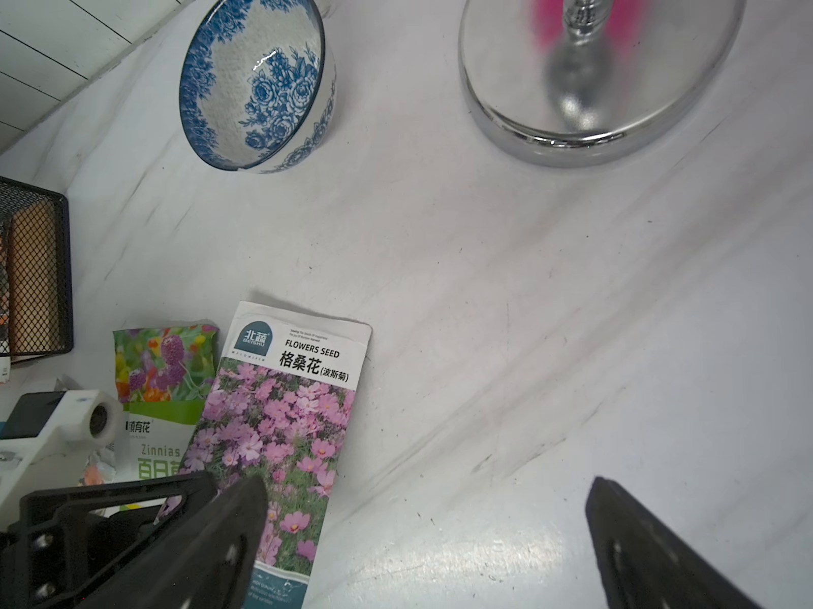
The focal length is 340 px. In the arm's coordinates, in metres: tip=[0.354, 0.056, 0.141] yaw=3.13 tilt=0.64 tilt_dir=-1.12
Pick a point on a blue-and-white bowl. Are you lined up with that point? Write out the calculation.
Blue-and-white bowl: pixel (257, 72)
Going straight down, the gripper lands at: (494, 413)
Offset right in the picture ≈ -0.175 m
Offset up in the picture ≈ 0.232 m
Picture right, in the arm's axes = (cos(yaw), sin(yaw)) = (cos(3.13), sin(3.13)) = (-1.000, 0.012)
Picture up, in the arm's axes = (-sin(yaw), cos(yaw)) = (-0.012, -1.000)
Move = offset right × picture right + offset up × picture up = -0.175 × (-1.000, 0.012) + 0.232 × (-0.012, -1.000) = (0.172, -0.234) m
Target = tip + move = (0.354, 0.056) + (0.172, -0.234) = (0.526, -0.178) m
Length of the move = √(0.172² + (-0.234)²) = 0.290 m
Lined up (within 0.02 m)? 0.290 ≥ 0.02, so no
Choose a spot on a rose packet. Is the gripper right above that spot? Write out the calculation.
Rose packet: pixel (271, 428)
Going straight down, the gripper lands at: (494, 413)
Offset right in the picture ≈ -0.148 m
Offset up in the picture ≈ -0.015 m
Picture right, in the arm's axes = (cos(yaw), sin(yaw)) = (cos(3.13), sin(3.13)) = (-1.000, 0.012)
Picture up, in the arm's axes = (-sin(yaw), cos(yaw)) = (-0.012, -1.000)
Move = offset right × picture right + offset up × picture up = -0.148 × (-1.000, 0.012) + (-0.015) × (-0.012, -1.000) = (0.148, 0.013) m
Target = tip + move = (0.354, 0.056) + (0.148, 0.013) = (0.502, 0.069) m
Length of the move = √(0.148² + 0.013²) = 0.149 m
Lined up (within 0.02 m)? 0.149 ≥ 0.02, so no
